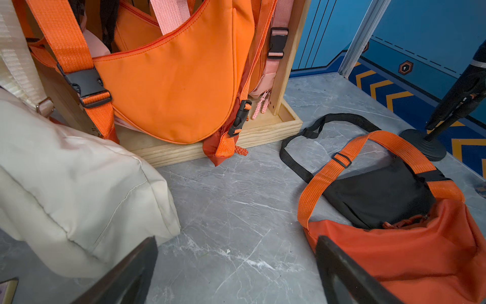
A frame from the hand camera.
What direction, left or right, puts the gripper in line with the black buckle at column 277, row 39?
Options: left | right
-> right
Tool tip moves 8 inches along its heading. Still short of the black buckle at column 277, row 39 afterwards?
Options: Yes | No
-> Yes
